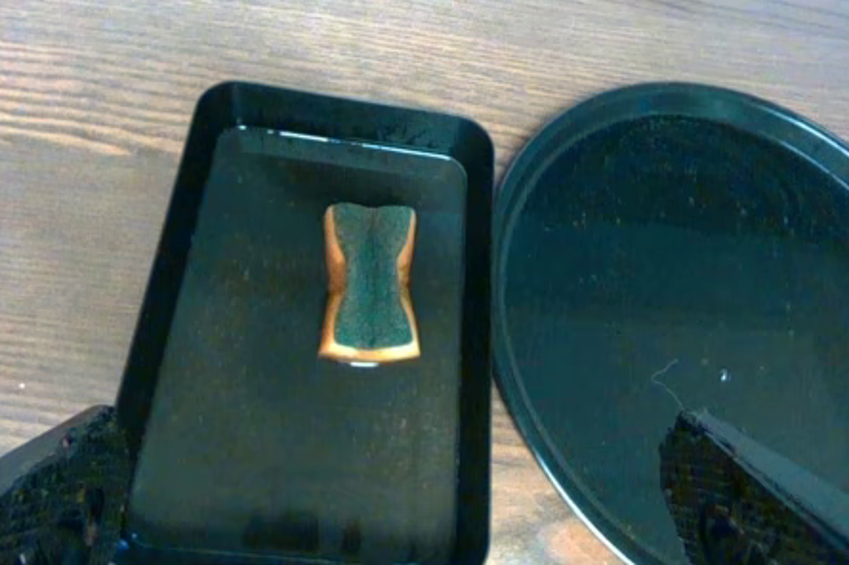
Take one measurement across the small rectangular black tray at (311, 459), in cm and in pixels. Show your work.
True size ≈ 18.9 cm
Edges: (141, 322), (490, 327)
Apparent size = √((490 − 141)² + (327 − 322)²) = 349 px
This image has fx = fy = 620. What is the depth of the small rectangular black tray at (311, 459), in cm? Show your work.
Distance from the camera = focal length × true size ÷ apparent size = 620 × 18.9 ÷ 349 = 33.6 cm
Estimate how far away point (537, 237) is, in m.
0.413
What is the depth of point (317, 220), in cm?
39.5
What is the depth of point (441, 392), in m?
0.360
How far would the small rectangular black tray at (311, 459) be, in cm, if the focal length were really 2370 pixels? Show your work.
Distance from the camera = focal length × true size ÷ apparent size = 2370 × 18.9 ÷ 349 = 128.3 cm
